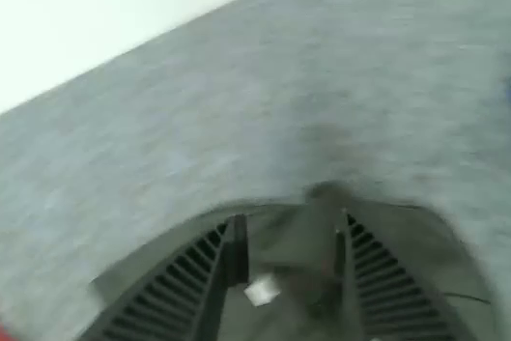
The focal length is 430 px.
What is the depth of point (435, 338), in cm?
8.1
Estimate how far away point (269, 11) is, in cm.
45.2
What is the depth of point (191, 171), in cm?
38.4
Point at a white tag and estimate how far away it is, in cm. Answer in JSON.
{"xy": [260, 291], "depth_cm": 33.6}
